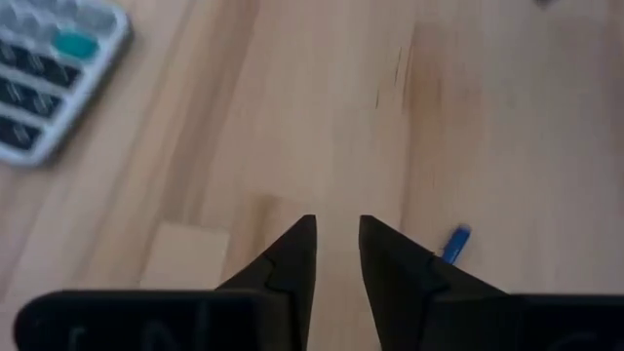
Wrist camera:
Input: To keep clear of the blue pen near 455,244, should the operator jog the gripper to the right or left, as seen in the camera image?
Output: left
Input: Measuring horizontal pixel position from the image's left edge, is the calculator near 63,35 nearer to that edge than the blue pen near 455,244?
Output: yes
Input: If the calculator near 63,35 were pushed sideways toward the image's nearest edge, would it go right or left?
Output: left
